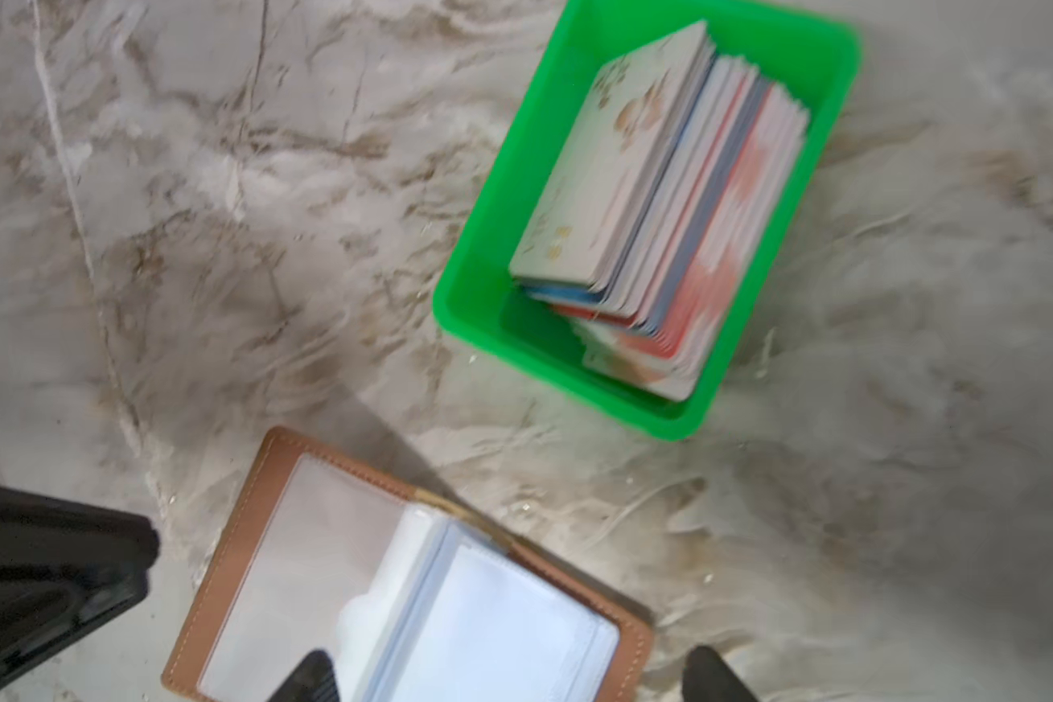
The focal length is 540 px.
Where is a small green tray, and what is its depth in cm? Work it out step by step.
Position in the image: (627, 7)
Edges: (513, 123), (779, 244)
Apparent span = √((779 - 513)² + (244 - 123)²) = 292 px
True span ≈ 9.6 cm
Distance from the camera = focal length × true span / apparent span = 540 × 9.6 / 292 = 17.8 cm
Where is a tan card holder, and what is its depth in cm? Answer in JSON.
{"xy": [316, 517], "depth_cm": 20.8}
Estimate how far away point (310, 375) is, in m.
0.240
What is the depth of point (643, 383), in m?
0.179
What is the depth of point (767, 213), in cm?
16.4
